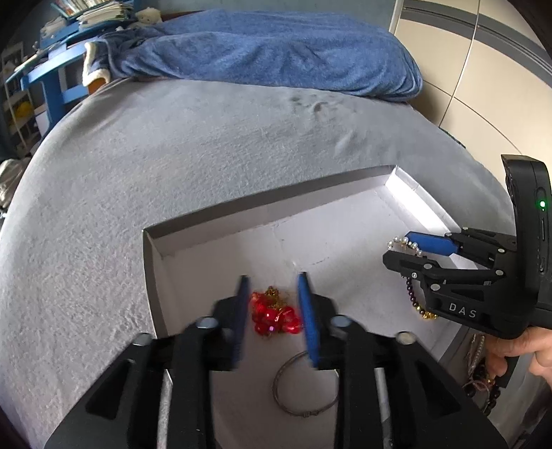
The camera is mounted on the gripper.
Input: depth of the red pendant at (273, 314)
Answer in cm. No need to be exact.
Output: It's about 13 cm away.
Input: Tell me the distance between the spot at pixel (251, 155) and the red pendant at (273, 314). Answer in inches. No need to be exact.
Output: It's about 8 in.
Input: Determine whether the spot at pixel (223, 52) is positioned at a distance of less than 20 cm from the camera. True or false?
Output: false
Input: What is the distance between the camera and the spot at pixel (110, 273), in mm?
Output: About 142 mm.
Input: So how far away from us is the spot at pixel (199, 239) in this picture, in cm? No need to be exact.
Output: Depth: 17 cm.
